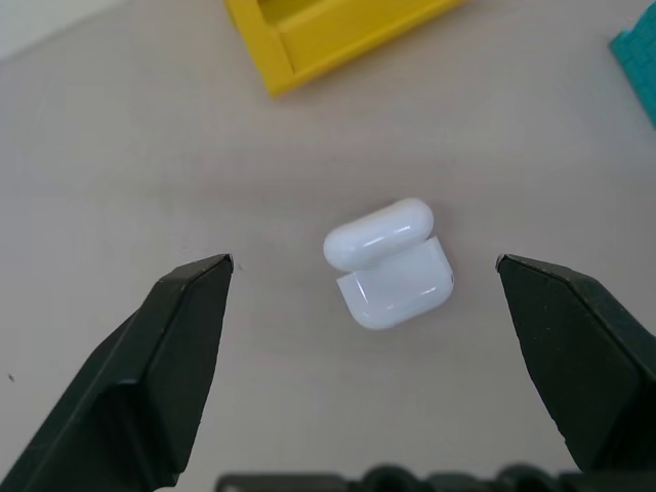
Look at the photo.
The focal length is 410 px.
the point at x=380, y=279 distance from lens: 18.8 cm
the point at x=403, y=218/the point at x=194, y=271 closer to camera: the point at x=194, y=271
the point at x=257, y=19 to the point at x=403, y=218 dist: 10.3 cm
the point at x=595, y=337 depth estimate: 6.8 cm
